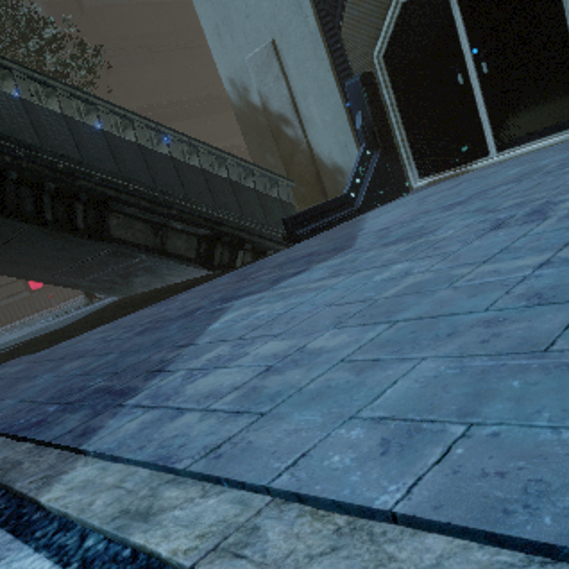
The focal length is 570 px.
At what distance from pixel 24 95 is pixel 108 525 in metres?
6.83

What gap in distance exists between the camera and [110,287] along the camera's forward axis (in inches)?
450

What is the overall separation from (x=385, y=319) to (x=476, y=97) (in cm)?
870

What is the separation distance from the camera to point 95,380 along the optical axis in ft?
12.7

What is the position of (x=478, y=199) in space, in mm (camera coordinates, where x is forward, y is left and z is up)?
(5921, -1993, 836)

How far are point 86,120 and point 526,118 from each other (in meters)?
6.85

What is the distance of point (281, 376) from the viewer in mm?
2337

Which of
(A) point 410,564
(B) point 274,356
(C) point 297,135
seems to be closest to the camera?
(A) point 410,564

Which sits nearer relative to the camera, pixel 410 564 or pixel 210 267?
pixel 410 564

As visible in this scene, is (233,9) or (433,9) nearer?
(433,9)

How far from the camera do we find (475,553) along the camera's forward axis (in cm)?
94

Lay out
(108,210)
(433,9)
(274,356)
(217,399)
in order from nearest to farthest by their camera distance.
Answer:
1. (217,399)
2. (274,356)
3. (108,210)
4. (433,9)

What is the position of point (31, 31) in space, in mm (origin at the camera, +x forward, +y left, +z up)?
(13193, 5344, 5258)

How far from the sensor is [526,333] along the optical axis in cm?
180

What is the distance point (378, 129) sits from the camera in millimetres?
10739

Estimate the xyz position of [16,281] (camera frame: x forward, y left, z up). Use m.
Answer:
(25.42, 11.49, -0.05)

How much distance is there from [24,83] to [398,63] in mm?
6638

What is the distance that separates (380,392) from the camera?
1.77 m

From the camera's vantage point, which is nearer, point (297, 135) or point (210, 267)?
point (210, 267)

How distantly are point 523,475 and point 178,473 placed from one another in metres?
1.11

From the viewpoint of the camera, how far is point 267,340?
122 inches

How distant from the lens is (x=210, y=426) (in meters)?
2.05

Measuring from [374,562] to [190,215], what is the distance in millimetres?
7120
